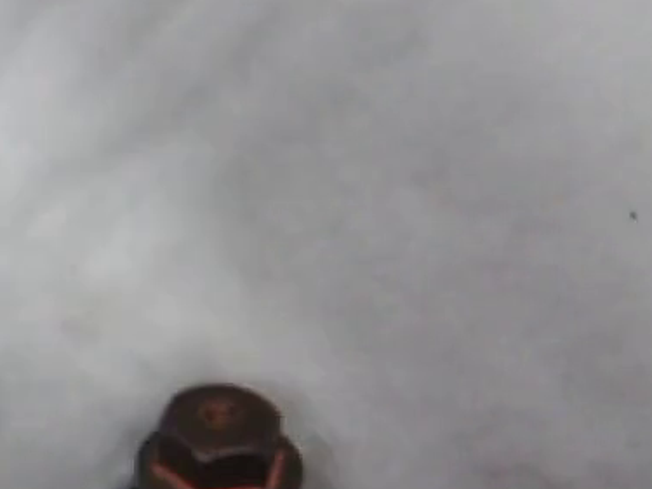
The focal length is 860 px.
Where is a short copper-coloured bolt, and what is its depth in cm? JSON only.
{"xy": [218, 465], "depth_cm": 10.0}
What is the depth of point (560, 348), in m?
0.118
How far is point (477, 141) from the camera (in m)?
0.108
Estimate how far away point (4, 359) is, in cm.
11.6
